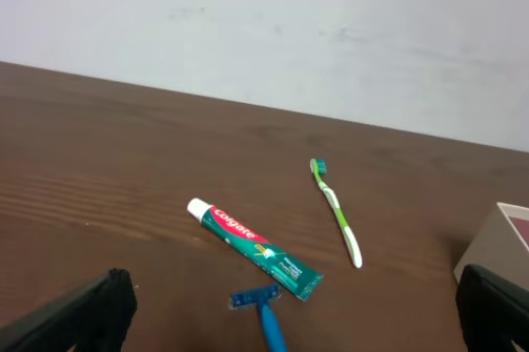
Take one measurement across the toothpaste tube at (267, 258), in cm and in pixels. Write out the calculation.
Actual size ~ 14.4 cm
Edges: (188, 206), (313, 288)
Size in pixels = sqrt((313 - 188)**2 + (288 - 206)**2) = 149 px
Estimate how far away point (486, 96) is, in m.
0.585
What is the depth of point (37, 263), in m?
0.275
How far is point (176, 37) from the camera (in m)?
0.557
